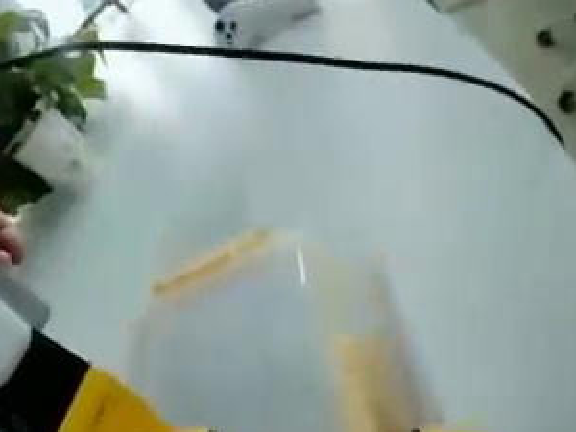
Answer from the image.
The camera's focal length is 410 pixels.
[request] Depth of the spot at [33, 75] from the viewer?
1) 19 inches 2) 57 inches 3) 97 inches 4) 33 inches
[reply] 1
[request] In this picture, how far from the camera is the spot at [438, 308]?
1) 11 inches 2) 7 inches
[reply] 2
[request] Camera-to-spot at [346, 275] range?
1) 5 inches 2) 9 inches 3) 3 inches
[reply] 2
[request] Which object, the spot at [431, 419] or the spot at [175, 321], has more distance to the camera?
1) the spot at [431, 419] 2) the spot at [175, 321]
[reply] 2
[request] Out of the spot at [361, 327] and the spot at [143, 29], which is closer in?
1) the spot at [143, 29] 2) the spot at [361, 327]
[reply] 2
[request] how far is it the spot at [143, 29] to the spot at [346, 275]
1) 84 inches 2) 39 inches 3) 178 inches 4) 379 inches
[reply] 2
